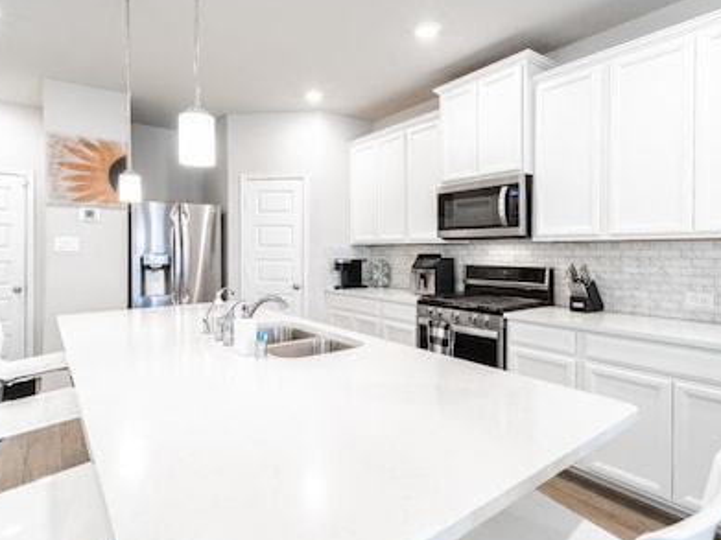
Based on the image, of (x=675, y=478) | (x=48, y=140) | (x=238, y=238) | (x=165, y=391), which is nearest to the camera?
(x=165, y=391)

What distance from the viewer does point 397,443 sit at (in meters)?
1.04

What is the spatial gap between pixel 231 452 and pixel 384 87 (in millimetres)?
3577

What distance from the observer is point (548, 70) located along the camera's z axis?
2.91 meters

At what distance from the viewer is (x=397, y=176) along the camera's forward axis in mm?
4153

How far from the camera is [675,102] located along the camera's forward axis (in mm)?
2321

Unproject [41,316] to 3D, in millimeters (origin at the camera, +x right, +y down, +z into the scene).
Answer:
(-3073, 434, 4367)

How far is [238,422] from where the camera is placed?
1.16m

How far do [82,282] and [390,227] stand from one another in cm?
277

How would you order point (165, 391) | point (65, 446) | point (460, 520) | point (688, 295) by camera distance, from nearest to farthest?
point (460, 520) → point (165, 391) → point (688, 295) → point (65, 446)

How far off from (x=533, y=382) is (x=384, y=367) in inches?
19.7

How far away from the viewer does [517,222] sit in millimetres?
2993

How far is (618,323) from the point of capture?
2447 millimetres

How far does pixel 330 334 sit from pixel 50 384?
10.5ft

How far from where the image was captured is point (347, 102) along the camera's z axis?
433 centimetres

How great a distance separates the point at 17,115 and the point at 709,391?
5678 mm

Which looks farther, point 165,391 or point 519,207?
point 519,207

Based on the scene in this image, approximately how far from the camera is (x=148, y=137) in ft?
16.7

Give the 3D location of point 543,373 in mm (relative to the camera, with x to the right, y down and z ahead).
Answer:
(1041, 583, 2633)

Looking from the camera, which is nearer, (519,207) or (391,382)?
(391,382)

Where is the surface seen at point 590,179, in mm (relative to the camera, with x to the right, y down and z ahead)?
(1366, -542, 2693)

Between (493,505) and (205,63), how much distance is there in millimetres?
3506

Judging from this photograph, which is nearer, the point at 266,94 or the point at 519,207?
the point at 519,207
